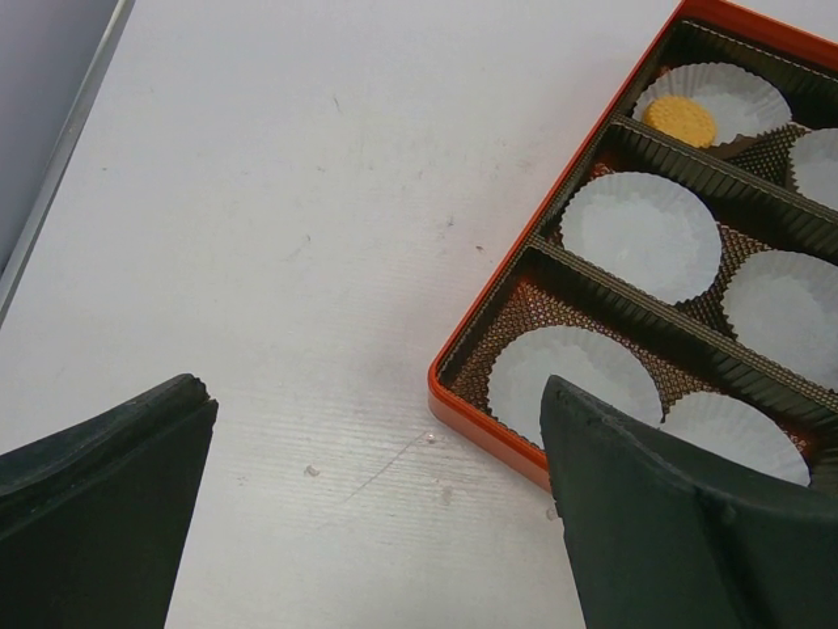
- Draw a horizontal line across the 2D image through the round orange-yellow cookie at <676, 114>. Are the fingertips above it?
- No.
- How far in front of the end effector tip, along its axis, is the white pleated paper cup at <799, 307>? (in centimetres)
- The white pleated paper cup at <799, 307> is 14 cm ahead.
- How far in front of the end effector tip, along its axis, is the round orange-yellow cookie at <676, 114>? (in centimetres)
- The round orange-yellow cookie at <676, 114> is 27 cm ahead.
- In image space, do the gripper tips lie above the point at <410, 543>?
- Yes.
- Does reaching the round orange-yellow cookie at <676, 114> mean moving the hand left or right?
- I'm going with right.
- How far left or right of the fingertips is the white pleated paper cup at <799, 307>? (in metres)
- 0.25 m right, approximately.
